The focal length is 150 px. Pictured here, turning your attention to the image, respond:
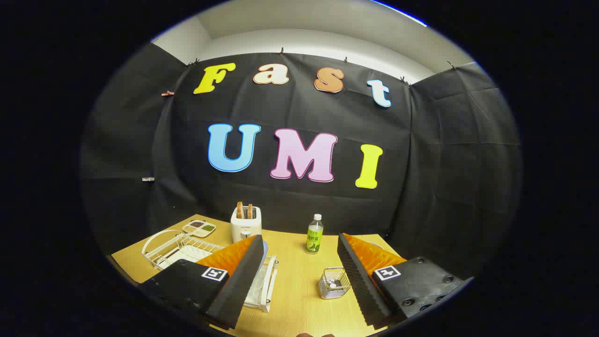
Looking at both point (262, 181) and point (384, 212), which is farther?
point (384, 212)

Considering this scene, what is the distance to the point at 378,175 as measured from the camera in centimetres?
89.0

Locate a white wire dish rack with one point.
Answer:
(180, 248)

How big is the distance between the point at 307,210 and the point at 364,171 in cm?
43.2

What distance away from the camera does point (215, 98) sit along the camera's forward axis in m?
0.73

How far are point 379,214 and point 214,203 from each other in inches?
41.43

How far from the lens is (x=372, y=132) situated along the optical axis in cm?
86.8

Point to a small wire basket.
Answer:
(334, 283)

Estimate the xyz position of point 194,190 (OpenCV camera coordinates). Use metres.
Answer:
(-0.668, 0.111, 0.764)

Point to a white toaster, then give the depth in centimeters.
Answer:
[246,224], 50.3 centimeters

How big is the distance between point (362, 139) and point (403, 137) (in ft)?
1.17

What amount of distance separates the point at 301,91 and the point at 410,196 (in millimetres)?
1064

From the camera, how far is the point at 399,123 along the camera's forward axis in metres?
0.89

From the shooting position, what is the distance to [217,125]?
74.8cm

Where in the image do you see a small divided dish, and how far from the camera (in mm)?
[199, 228], 581 mm

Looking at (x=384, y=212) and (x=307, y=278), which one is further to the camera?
(x=384, y=212)

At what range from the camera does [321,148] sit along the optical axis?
0.83 m

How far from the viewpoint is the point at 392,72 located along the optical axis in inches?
34.15

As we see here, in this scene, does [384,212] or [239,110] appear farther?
[384,212]

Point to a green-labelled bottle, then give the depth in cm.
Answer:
(314, 235), 55.1 cm

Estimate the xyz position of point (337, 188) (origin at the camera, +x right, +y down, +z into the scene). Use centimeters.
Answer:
(19.3, 9.2, 86.0)

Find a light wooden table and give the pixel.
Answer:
[299, 290]

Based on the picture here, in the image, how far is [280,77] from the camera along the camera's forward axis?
78.4 centimetres
